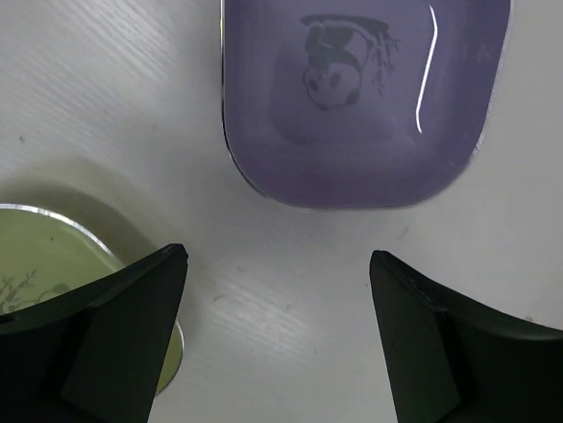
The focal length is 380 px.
Between the green plate at [32, 258] and the spot at [492, 206], the greater distance from the camera belongs to the spot at [492, 206].
Between the spot at [174, 155] and the spot at [414, 290], the greater distance from the camera belongs to the spot at [174, 155].
The estimated depth of the lavender plate at [363, 85] from the camera is twenty-two centimetres.
